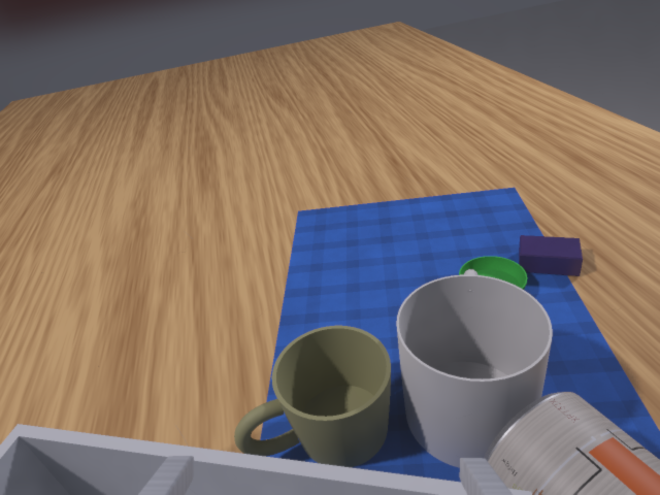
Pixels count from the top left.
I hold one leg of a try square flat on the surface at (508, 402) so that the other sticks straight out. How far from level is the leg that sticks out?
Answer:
about 0°
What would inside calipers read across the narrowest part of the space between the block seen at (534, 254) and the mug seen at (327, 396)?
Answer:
about 18.2 cm
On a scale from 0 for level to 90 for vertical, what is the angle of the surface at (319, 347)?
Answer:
about 85°
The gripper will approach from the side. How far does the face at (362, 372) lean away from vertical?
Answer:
about 7°
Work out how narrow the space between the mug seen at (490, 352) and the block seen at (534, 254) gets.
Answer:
about 9.0 cm
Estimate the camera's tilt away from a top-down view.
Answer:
about 55°
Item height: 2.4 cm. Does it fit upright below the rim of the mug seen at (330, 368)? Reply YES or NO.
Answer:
YES
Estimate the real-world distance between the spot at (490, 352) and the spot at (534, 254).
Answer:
about 12.2 cm
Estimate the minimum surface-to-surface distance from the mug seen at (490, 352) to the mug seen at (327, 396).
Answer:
about 0.6 cm
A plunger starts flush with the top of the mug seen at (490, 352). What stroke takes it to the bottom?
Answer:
about 8.1 cm
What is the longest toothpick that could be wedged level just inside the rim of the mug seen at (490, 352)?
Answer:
about 8.3 cm
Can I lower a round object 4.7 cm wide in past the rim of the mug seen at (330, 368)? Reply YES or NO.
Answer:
YES
